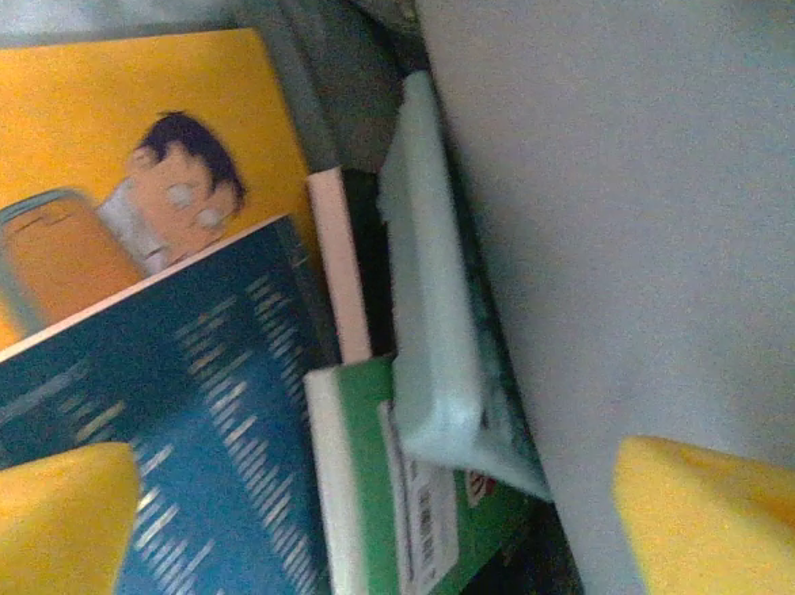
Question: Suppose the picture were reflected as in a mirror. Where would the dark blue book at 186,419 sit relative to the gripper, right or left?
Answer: right

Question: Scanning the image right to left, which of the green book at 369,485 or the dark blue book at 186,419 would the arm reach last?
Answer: the dark blue book

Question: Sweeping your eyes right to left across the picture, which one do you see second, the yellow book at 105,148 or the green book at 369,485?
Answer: the yellow book

